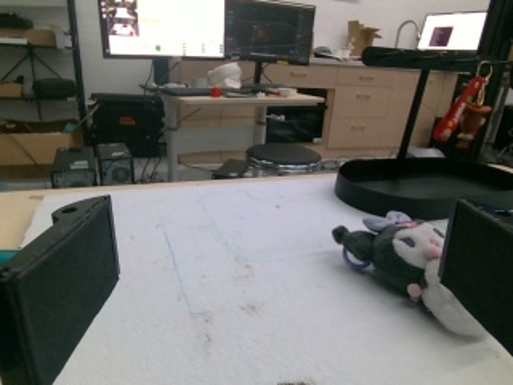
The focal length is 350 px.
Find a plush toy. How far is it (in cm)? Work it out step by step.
Location: (399, 246)
Endpoints: (402, 292), (441, 231)
Span in pixels = √((441 - 402)² + (292 - 231)²) = 72 px
Physical span ≈ 5.6 cm
Depth = focal length · physical span / span in pixels = 350 · 5.6 / 72 = 27.2 cm
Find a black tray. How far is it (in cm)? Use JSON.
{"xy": [414, 186], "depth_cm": 53.7}
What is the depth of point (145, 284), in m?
0.27
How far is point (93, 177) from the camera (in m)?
1.43
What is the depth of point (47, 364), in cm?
6.1
